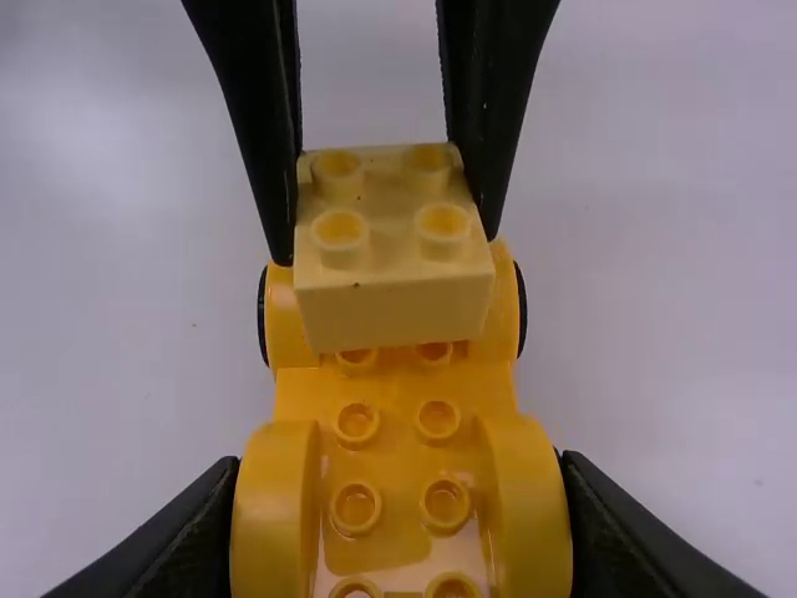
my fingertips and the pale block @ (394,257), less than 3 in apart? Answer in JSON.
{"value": true}
